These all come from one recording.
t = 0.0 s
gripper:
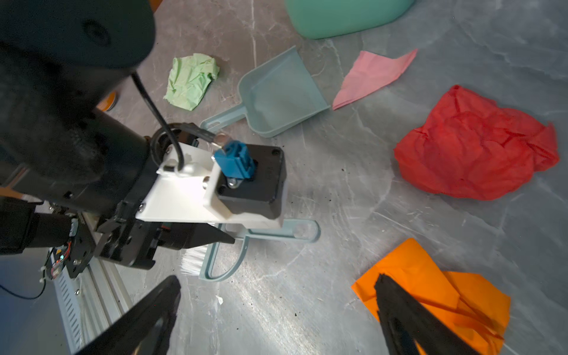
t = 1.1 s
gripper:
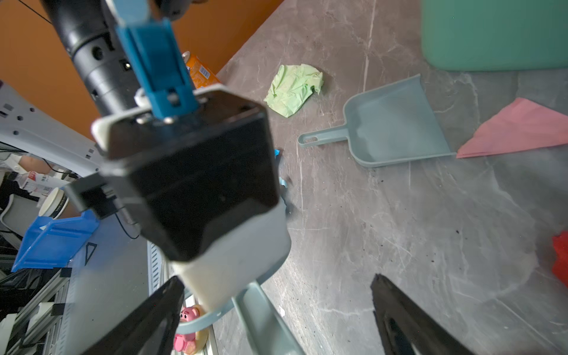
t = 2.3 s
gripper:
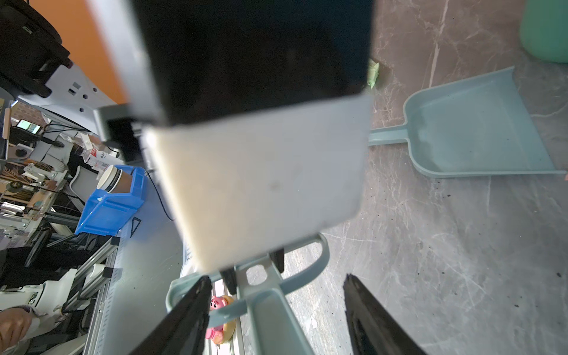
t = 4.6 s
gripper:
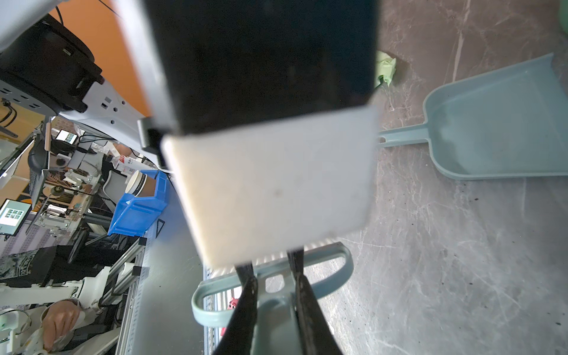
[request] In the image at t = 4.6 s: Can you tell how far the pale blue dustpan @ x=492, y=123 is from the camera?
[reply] Approx. 22.4 centimetres.
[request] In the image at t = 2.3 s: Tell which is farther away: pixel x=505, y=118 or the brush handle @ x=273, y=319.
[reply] Pixel x=505, y=118.
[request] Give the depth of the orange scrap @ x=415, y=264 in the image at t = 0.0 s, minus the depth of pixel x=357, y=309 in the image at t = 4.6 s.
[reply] -5.2 centimetres.
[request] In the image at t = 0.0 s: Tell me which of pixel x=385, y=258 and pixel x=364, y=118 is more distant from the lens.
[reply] Pixel x=364, y=118.
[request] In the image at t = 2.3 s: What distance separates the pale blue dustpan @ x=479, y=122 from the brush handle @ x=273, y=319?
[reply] Approx. 30.6 centimetres.
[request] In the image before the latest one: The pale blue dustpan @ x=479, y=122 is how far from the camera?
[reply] Approx. 23.6 centimetres.
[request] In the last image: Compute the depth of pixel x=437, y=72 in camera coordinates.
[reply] Approx. 28.6 centimetres.
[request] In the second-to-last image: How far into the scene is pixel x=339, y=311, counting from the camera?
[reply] Approx. 24.2 centimetres.
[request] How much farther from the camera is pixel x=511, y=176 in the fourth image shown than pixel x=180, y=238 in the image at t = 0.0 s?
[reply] 5.5 centimetres.
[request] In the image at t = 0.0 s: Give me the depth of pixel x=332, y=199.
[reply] Approx. 24.7 centimetres.
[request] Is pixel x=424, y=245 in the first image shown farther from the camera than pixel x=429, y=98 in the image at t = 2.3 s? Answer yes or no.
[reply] No.
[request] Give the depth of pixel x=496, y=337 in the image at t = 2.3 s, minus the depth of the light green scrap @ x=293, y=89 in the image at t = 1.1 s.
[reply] -23.7 centimetres.
